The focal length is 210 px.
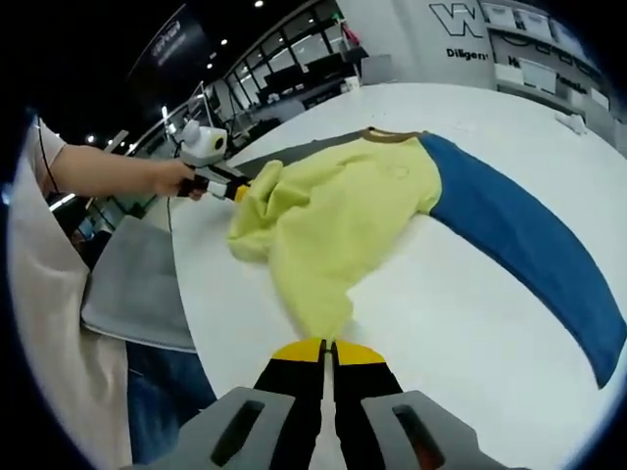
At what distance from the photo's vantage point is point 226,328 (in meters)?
0.203

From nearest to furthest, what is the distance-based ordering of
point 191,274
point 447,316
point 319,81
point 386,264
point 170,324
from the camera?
point 447,316
point 386,264
point 170,324
point 191,274
point 319,81

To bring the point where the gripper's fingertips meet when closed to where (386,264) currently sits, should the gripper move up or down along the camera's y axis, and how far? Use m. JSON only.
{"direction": "up", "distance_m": 0.037}

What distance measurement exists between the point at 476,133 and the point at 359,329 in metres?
0.409

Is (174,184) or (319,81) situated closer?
(174,184)

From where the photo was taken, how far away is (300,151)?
1.491ft

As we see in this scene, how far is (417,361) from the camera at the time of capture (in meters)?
0.124

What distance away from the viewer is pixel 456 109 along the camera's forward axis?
0.380m

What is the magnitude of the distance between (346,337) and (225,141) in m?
0.357

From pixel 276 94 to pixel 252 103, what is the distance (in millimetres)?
3563

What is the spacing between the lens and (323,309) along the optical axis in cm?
17.2

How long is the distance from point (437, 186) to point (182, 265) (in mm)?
439

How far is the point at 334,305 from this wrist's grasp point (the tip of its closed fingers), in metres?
0.047

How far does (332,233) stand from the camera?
8.47 inches

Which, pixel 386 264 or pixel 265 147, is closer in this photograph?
pixel 386 264

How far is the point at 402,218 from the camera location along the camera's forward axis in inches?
8.05

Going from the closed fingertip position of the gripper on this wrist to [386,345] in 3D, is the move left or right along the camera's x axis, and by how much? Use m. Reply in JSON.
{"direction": "right", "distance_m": 0.036}

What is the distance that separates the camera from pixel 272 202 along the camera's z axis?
267mm

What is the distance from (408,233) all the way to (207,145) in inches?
12.93

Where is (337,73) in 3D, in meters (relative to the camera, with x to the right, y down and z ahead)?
(0.177, -2.374, 2.145)

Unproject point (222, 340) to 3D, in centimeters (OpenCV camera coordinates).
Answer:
(-11.4, 10.6, 19.5)

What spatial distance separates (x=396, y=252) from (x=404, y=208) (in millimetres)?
54

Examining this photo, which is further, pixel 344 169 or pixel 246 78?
pixel 246 78

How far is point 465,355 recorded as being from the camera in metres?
0.110

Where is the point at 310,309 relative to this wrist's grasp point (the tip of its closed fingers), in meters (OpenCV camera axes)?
(-0.024, 0.002, 0.049)

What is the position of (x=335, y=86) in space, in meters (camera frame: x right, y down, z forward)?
(0.131, -1.932, 1.985)

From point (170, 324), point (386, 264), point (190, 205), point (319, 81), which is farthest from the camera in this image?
point (319, 81)
